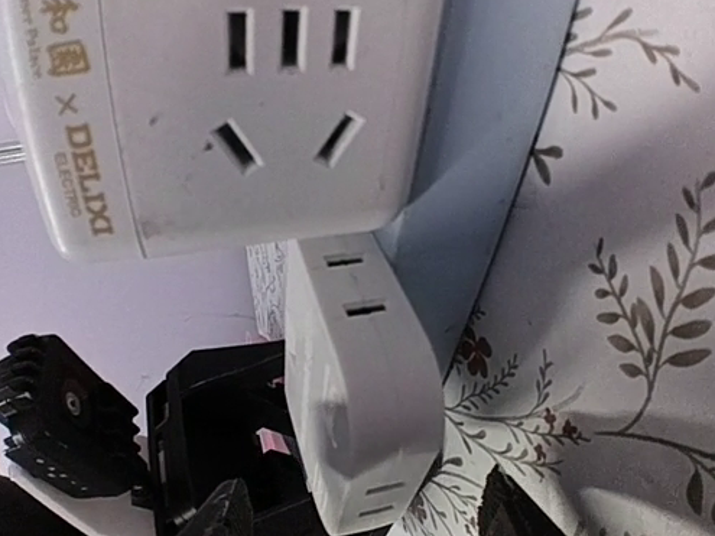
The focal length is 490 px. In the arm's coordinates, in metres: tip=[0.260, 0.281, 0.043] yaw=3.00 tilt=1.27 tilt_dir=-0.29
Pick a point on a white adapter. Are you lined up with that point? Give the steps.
White adapter: pixel (217, 65)
Going straight down, the gripper lands at: (519, 456)
Error right in the image ≈ 0.007 m (measured in the arm's xy plane; from this camera angle, the point appears left of the landing spot)
Error up in the image ≈ 0.083 m
Image right, in the arm's axes = (cos(yaw), sin(yaw)) = (cos(3.00), sin(3.00)) = (-0.990, 0.141)
Image up, in the arm's axes = (-sin(yaw), cos(yaw)) = (-0.141, -0.990)
Move = error right · image right + error up · image up = 0.007 · (-0.990, 0.141) + 0.083 · (-0.141, -0.990) = (-0.019, -0.081) m
Goal = tip + move = (0.260, 0.281) + (-0.019, -0.081) = (0.241, 0.200) m
Distance to move = √((-0.019)² + (-0.081)²) = 0.083 m
Lined up (within 0.02 m)? 0.083 ≥ 0.02, so no
